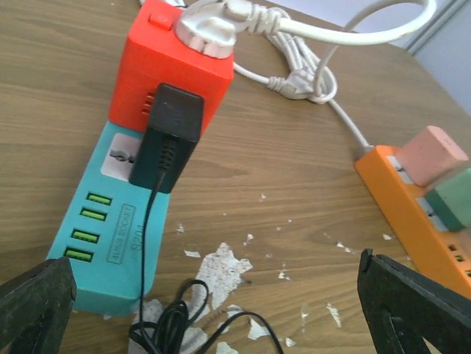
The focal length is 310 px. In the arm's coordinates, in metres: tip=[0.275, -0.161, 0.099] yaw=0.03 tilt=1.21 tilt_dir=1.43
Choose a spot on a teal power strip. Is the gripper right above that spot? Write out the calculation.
Teal power strip: at (100, 234)
Spot straight below the gripper: (146, 340)
Gap right in the image ≈ -0.034 m
Gap up in the image ≈ 0.036 m
Image right, in the arm's axes = (cos(yaw), sin(yaw)) = (cos(0.03), sin(0.03)) = (1.000, 0.030)
Image up, in the arm's axes = (-sin(yaw), cos(yaw)) = (-0.030, 1.000)
Move = gap right × image right + gap up × image up = -0.034 × (1.000, 0.030) + 0.036 × (-0.030, 1.000) = (-0.035, 0.035) m
New position = tip + move = (0.275, -0.161) + (-0.035, 0.035) = (0.240, -0.126) m
Distance to move = √((-0.035)² + 0.035²) = 0.049 m
Lined up (within 0.02 m)? 0.049 ≥ 0.02, so no
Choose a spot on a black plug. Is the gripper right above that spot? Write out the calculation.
Black plug: at (168, 134)
Spot straight below the gripper: (146, 340)
Gap right in the image ≈ -0.018 m (measured in the arm's xy plane; from this camera angle, the point appears right of the landing spot)
Gap up in the image ≈ 0.067 m
Image right, in the arm's axes = (cos(yaw), sin(yaw)) = (cos(0.03), sin(0.03)) = (1.000, 0.030)
Image up, in the arm's axes = (-sin(yaw), cos(yaw)) = (-0.030, 1.000)
Move = gap right × image right + gap up × image up = -0.018 × (1.000, 0.030) + 0.067 × (-0.030, 1.000) = (-0.020, 0.066) m
New position = tip + move = (0.275, -0.161) + (-0.020, 0.066) = (0.255, -0.095) m
Distance to move = √((-0.020)² + 0.066²) = 0.069 m
Lined up (within 0.02 m)? 0.069 ≥ 0.02, so no
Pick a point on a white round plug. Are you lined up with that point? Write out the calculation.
White round plug: at (209, 26)
Spot straight below the gripper: (146, 340)
Gap right in the image ≈ -0.009 m (measured in the arm's xy plane; from this camera angle, the point appears right of the landing spot)
Gap up in the image ≈ 0.128 m
Image right, in the arm's axes = (cos(yaw), sin(yaw)) = (cos(0.03), sin(0.03)) = (1.000, 0.030)
Image up, in the arm's axes = (-sin(yaw), cos(yaw)) = (-0.030, 1.000)
Move = gap right × image right + gap up × image up = -0.009 × (1.000, 0.030) + 0.128 × (-0.030, 1.000) = (-0.013, 0.128) m
New position = tip + move = (0.275, -0.161) + (-0.013, 0.128) = (0.262, -0.033) m
Distance to move = √((-0.013)² + 0.128²) = 0.129 m
Lined up (within 0.02 m)? 0.129 ≥ 0.02, so no
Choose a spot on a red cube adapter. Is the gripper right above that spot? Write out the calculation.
Red cube adapter: at (172, 66)
Spot straight below the gripper: (146, 340)
Gap right in the image ≈ -0.023 m (measured in the arm's xy plane; from this camera angle, the point appears right of the landing spot)
Gap up in the image ≈ 0.107 m
Image right, in the arm's axes = (cos(yaw), sin(yaw)) = (cos(0.03), sin(0.03)) = (1.000, 0.030)
Image up, in the arm's axes = (-sin(yaw), cos(yaw)) = (-0.030, 1.000)
Move = gap right × image right + gap up × image up = -0.023 × (1.000, 0.030) + 0.107 × (-0.030, 1.000) = (-0.026, 0.106) m
New position = tip + move = (0.275, -0.161) + (-0.026, 0.106) = (0.249, -0.055) m
Distance to move = √((-0.026)² + 0.106²) = 0.109 m
Lined up (within 0.02 m)? 0.109 ≥ 0.02, so no
